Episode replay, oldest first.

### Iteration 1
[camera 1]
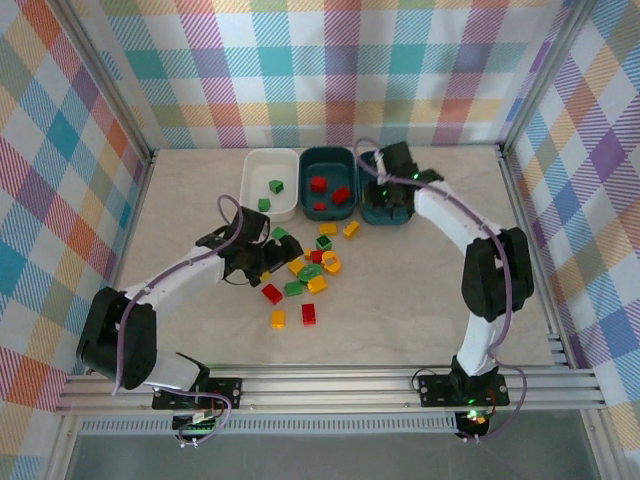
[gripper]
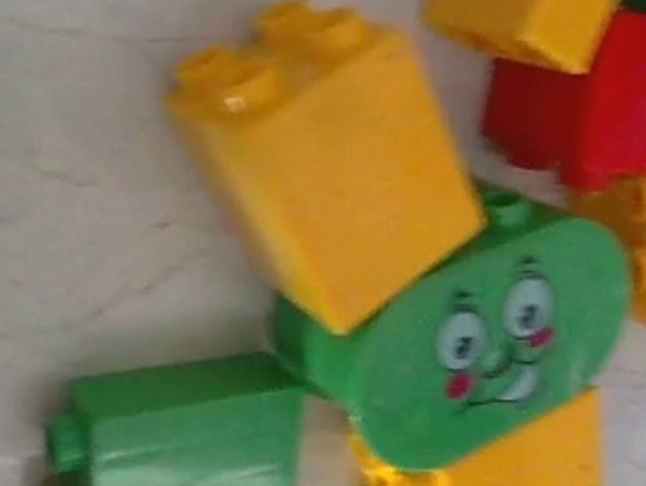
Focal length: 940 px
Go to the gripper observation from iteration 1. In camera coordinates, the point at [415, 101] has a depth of 143 millimeters.

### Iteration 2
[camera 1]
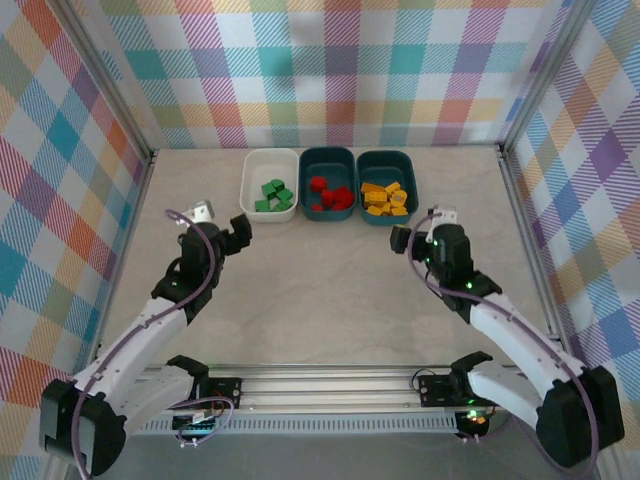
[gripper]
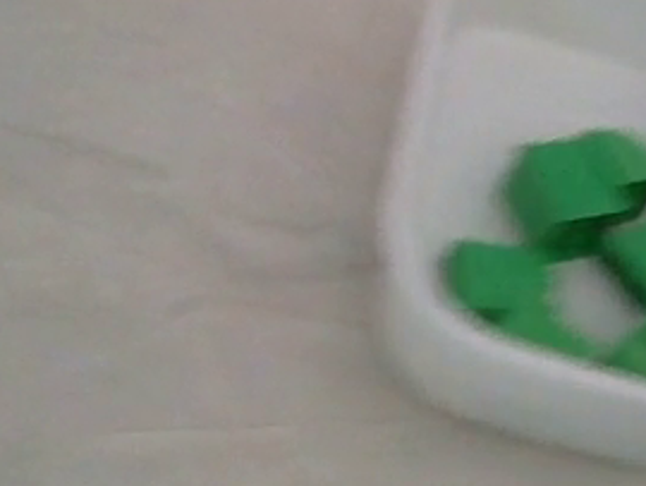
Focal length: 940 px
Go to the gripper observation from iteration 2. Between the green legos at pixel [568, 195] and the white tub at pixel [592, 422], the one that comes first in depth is the white tub.
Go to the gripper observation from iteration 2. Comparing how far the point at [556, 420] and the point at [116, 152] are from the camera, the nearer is the point at [556, 420].
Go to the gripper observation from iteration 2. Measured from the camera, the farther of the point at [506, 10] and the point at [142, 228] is the point at [506, 10].
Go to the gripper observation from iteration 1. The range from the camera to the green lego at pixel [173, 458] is 161 millimeters.
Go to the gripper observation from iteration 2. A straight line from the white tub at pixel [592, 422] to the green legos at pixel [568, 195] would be 99 millimeters long.
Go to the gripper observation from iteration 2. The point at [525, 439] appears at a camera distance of 333 millimeters.
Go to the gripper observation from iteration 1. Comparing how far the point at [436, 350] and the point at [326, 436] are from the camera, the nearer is the point at [436, 350].
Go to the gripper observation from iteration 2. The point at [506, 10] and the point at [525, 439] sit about 215 millimeters from each other.
